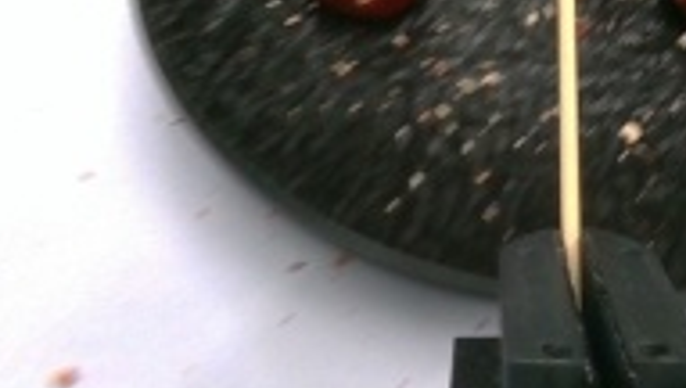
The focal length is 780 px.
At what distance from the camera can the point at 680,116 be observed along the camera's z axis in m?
0.17

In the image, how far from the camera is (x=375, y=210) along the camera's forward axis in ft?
0.50

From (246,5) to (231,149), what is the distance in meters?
0.05

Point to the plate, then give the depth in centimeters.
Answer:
[411,159], 16.5 centimeters

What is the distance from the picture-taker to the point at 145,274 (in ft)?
0.57

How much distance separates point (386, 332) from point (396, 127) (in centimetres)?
4.5

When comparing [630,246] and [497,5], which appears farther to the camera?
[497,5]

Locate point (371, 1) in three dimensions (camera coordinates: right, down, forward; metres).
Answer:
(0.008, -0.045, 0.186)

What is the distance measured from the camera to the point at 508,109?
0.18 meters

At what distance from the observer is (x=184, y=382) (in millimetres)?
161

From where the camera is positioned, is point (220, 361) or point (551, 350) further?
point (220, 361)

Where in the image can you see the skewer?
(565, 37)

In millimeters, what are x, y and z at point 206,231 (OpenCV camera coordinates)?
(-29, 9, 179)

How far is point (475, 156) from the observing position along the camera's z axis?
0.17 meters

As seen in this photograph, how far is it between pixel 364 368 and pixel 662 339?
0.301 ft

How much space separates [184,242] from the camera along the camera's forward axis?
178 mm

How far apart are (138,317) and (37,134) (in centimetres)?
5.5

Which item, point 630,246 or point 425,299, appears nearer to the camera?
point 630,246

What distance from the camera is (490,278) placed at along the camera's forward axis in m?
0.14
